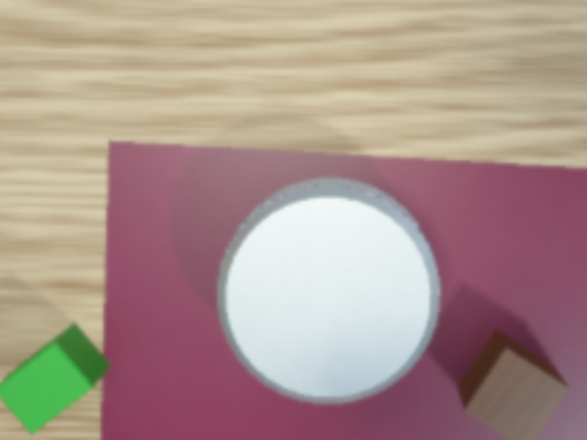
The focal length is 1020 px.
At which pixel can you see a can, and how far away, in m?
(330, 291), 0.388 m

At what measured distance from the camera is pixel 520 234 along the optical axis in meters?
0.416

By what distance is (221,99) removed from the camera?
0.414m

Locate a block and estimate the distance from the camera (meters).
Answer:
(52, 378), 0.404 meters

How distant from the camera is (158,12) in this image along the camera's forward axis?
16.15 inches

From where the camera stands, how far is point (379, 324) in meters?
0.389

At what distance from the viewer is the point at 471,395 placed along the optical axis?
40.1 centimetres

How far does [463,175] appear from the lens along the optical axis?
0.413m

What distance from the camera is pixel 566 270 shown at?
41.7 cm

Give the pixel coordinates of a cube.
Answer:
(512, 389)
